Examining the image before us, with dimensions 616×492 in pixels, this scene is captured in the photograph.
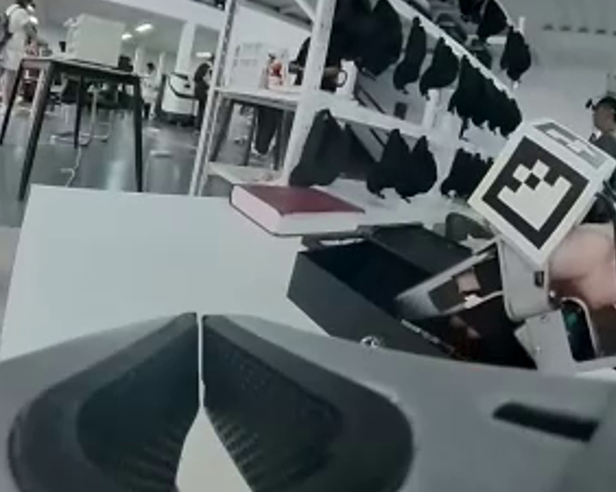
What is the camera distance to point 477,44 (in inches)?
70.30

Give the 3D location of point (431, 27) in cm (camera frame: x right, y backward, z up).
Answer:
(54.1, -115.1, 80.7)

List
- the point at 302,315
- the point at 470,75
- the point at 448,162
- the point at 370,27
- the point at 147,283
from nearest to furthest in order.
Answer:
1. the point at 147,283
2. the point at 302,315
3. the point at 370,27
4. the point at 470,75
5. the point at 448,162

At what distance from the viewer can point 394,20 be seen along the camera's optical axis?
0.912m

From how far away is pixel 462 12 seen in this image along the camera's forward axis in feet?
4.368

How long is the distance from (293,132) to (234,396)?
2.983 ft

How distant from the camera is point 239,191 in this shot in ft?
1.987

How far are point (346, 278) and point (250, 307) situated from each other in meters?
0.148

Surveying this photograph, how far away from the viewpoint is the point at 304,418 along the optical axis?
0.079 meters

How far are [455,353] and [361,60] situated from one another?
0.876 m

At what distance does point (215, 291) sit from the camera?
346mm

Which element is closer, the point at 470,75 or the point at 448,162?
the point at 470,75

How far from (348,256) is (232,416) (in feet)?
1.104

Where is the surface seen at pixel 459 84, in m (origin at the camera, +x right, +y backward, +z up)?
(0.714, -1.383, 0.665)

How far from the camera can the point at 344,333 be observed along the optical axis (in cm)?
32.9

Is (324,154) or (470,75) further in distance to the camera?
(470,75)

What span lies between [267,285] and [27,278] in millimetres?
258

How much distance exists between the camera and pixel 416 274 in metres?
0.402

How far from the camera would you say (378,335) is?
30.0 centimetres

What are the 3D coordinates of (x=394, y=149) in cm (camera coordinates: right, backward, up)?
(32.1, -119.8, 33.1)

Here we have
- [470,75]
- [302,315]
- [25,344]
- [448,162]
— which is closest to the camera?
[25,344]

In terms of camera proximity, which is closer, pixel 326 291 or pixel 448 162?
pixel 326 291

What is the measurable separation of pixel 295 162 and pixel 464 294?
75.1 centimetres
